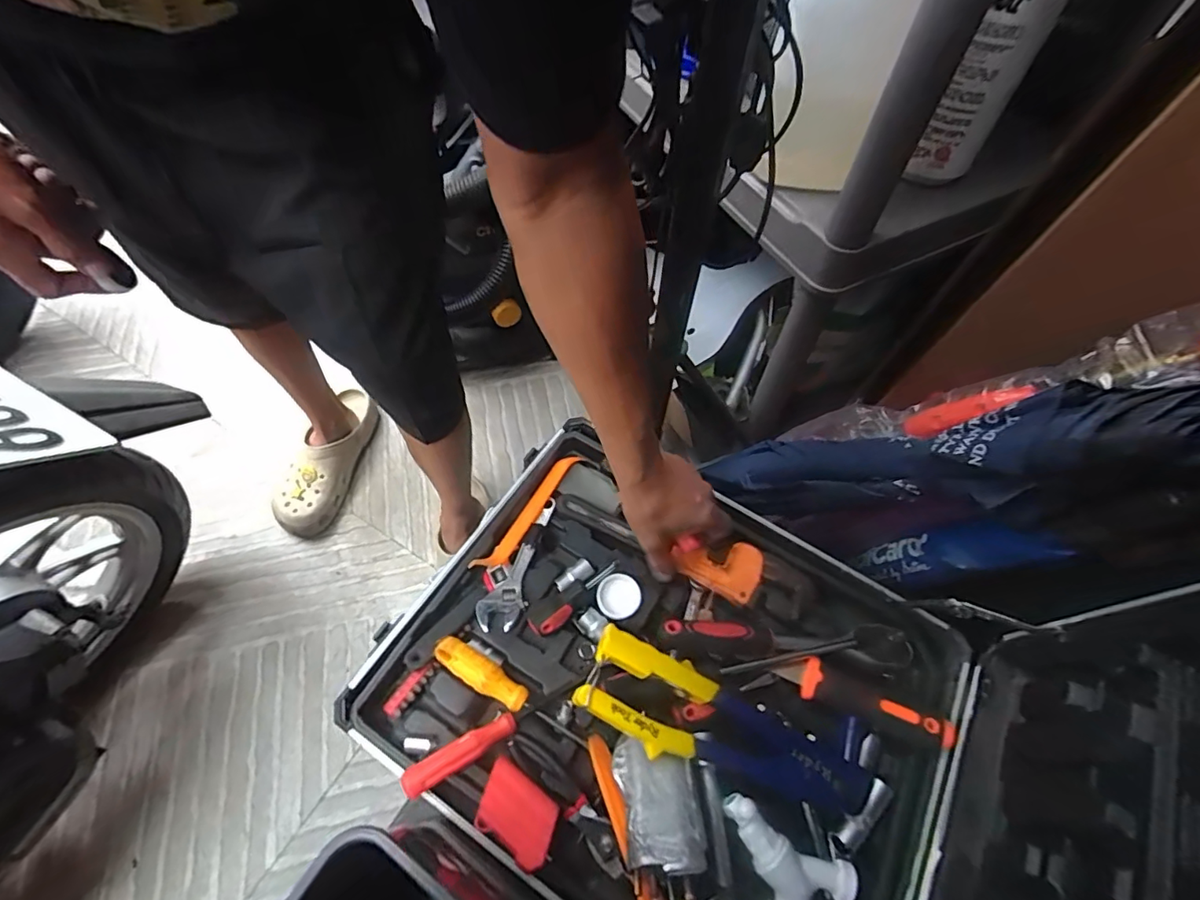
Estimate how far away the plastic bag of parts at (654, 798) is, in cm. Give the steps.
Edge pixels: (640, 743), (663, 871)
Physical size across the view ≈ 10.1 cm
Size in pixels = √((663 − 640)² + (871 − 743)²) = 130 px
Focal length ≈ 530 px
Depth = focal length × physical size / size in pixels = 530 × 10.1 / 130 = 41.2 cm
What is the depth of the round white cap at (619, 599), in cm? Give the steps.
Edge pixels: (619, 572), (619, 621)
Physical size across the view ≈ 4.6 cm
Size in pixels = 621 − 572 = 49 px
Depth = focal length × physical size / size in pixels = 530 × 4.6 / 49 = 49.8 cm
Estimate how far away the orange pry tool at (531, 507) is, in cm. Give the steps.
Edge pixels: (579, 456), (485, 568)
Physical size across the view ≈ 15.1 cm
Size in pixels = √((579 − 485)² + (568 − 456)²) = 146 px
Depth = focal length × physical size / size in pixels = 530 × 15.1 / 146 = 54.8 cm
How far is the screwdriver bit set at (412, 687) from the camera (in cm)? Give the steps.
Edge pixels: (429, 663), (387, 716)
Physical size across the view ≈ 6.0 cm
Size in pixels = √((429 − 387)² + (716 − 663)²) = 68 px
Depth = focal length × physical size / size in pixels = 530 × 6.0 / 68 = 46.8 cm
